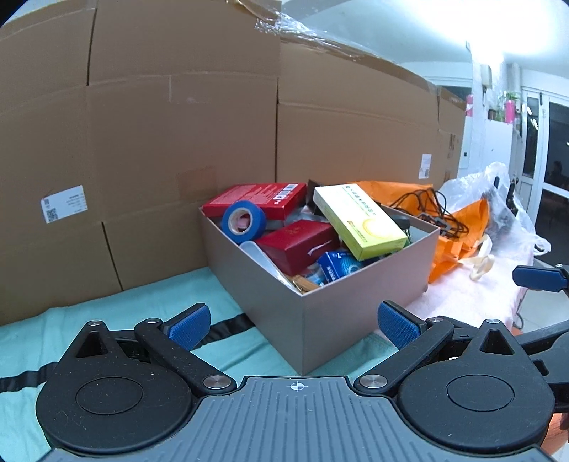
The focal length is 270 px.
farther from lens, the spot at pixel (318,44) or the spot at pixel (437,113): the spot at pixel (437,113)
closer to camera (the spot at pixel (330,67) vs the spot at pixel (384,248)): the spot at pixel (384,248)
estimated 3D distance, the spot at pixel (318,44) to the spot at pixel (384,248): 460 mm
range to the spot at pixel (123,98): 291 mm
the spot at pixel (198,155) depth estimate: 407 mm
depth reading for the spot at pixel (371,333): 335 mm
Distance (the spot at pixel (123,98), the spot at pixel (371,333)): 493 mm
